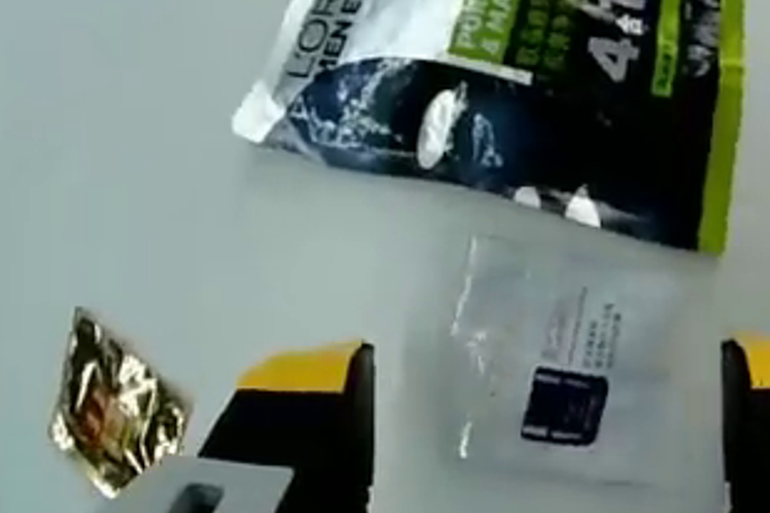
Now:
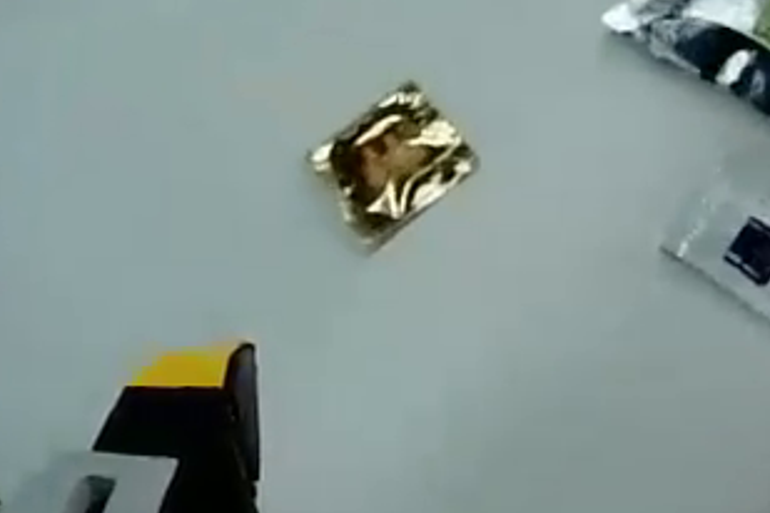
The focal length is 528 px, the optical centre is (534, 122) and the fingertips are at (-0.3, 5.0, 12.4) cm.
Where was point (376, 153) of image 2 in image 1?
[98, 418]
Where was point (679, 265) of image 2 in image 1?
[470, 465]
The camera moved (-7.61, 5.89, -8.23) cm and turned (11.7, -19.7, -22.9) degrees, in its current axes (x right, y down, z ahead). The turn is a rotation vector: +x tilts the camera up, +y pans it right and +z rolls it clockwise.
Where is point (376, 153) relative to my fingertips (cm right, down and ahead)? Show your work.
In image 1: (98, 418)
Lens distortion: too large to triangulate
Depth by eye ≈ 23.6 cm
Right of the camera ≈ -7.3 cm
Down from the camera ≈ 1.4 cm
Offset = (right, down, depth) - fingertips = (-7.3, 1.4, 23.6) - (-0.3, 5.0, 12.4) = (-7.0, -3.6, 11.2) cm
Is that point where the fingertips would close? no
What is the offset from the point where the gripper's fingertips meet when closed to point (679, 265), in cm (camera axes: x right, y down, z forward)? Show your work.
In image 1: (470, 465)
Lens distortion: too large to triangulate
Depth by eye ≈ 19.4 cm
Right of the camera ≈ 5.6 cm
Down from the camera ≈ 5.5 cm
Offset = (right, down, depth) - fingertips = (5.6, 5.5, 19.4) - (-0.3, 5.0, 12.4) = (5.9, 0.5, 7.0) cm
Is that point where the fingertips would close? no
